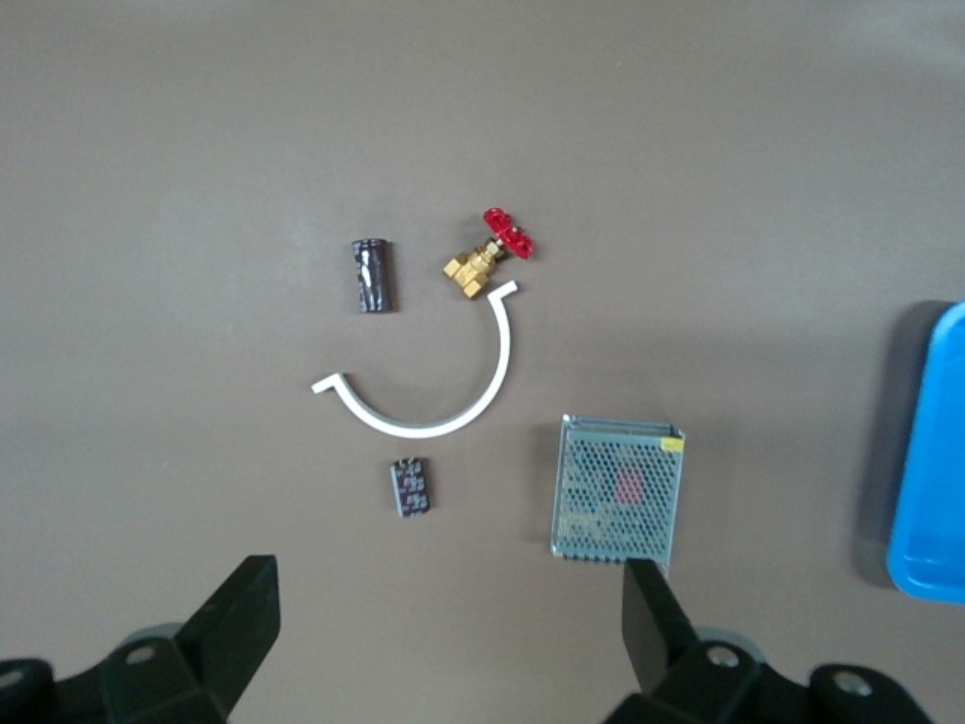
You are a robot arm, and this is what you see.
the capacitor near [371, 276] left/right of gripper	left
the capacitor near [371, 276] offset from the jaw tips along pointing direction (cm)	34.4
hand-cam up/down offset from the gripper's centerline to the capacitor near [371, 276] (cm; count down as positive)	-11.1
